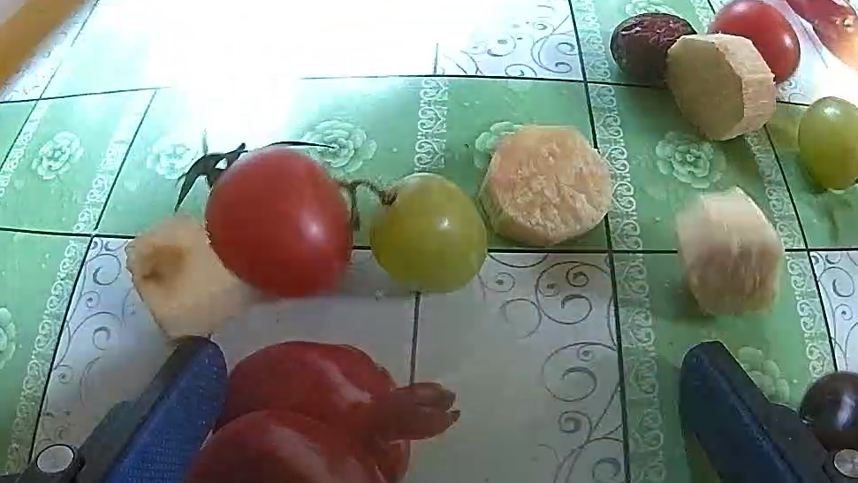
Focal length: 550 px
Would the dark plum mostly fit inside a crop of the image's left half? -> no
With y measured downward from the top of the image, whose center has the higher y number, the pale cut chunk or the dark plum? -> the dark plum
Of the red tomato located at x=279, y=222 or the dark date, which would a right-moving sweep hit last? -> the dark date
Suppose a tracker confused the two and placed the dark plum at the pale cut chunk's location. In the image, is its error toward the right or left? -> left
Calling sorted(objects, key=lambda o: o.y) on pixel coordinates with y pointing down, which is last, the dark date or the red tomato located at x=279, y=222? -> the red tomato
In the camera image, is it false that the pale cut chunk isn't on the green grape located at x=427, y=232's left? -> yes
